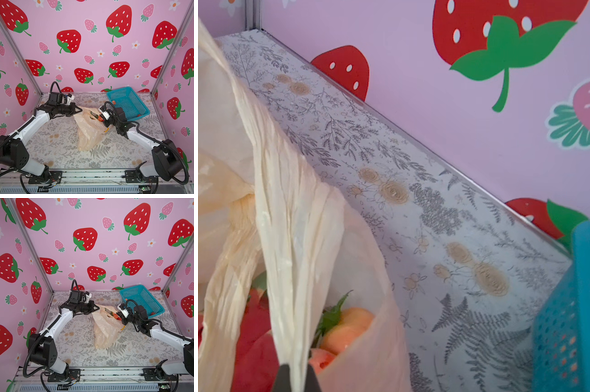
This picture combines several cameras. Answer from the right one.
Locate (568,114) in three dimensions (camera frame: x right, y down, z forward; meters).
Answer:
(0.193, -0.089, 0.450)

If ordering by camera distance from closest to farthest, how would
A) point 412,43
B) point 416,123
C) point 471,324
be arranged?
1. point 471,324
2. point 412,43
3. point 416,123

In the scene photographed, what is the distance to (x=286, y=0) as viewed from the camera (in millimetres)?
613

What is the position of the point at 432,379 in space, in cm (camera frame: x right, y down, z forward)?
(3.1, 15.6, 29.5)

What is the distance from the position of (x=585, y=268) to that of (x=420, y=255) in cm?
14.5

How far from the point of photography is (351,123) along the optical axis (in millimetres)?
516

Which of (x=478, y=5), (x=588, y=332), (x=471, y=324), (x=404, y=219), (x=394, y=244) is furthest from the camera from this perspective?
(x=478, y=5)

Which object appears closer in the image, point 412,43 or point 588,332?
point 588,332

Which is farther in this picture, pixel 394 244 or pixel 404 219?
pixel 404 219

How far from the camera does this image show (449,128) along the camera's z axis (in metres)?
0.533

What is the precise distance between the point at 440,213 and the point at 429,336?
0.541 feet

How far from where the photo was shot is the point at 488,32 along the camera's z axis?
0.460 meters

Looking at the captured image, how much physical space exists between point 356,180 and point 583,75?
0.893ft

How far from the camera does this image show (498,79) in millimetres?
473

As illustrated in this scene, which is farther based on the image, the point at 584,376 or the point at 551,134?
the point at 551,134

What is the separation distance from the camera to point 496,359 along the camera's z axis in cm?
33.4

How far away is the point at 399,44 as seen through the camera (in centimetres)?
52.5

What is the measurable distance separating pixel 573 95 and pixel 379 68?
272 mm

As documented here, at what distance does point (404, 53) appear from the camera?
52.7cm

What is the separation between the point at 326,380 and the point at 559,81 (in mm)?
443

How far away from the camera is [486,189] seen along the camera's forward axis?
0.539m

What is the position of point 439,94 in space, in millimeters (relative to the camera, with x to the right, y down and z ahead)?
(61, -146, 522)

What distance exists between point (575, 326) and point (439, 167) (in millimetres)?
287
